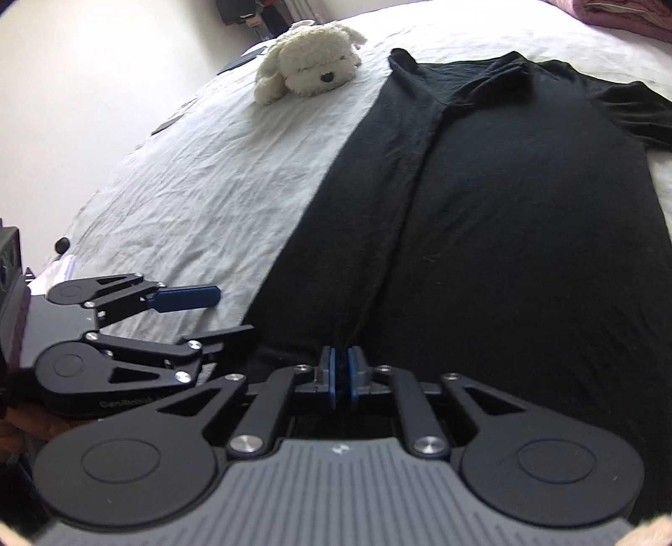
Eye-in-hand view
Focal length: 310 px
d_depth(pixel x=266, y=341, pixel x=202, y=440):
128 millimetres
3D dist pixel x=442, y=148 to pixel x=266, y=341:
200 millimetres
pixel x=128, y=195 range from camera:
548 millimetres
